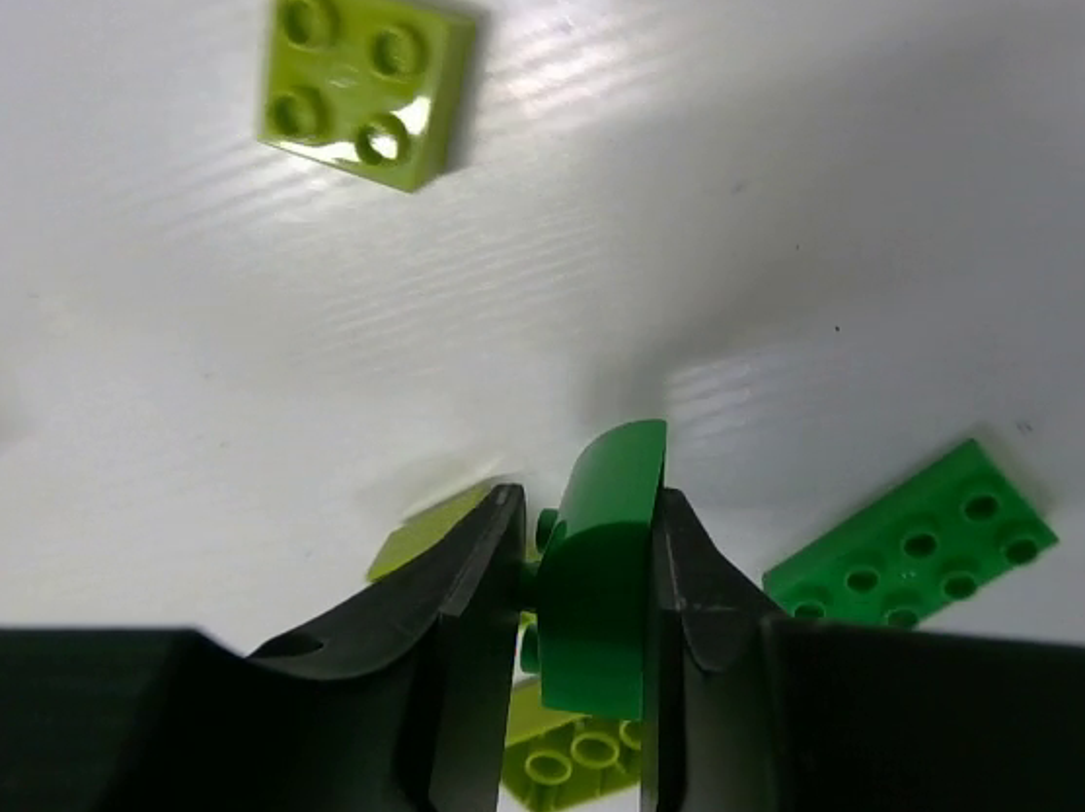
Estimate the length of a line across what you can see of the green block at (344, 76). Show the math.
Actual size ≈ 3.4 cm
Endpoints: (270, 53), (454, 110)
Size in the image = √((454 - 270)² + (110 - 53)²) = 193 px
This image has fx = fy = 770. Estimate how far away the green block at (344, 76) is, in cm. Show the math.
Depth = focal length × actual size / size in the image = 770 × 3.4 / 193 = 13.6 cm
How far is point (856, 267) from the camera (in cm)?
16.2
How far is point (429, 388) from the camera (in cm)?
18.7
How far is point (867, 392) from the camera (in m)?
0.174
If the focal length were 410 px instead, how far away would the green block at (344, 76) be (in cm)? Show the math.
Depth = focal length × actual size / size in the image = 410 × 3.4 / 193 = 7.2 cm
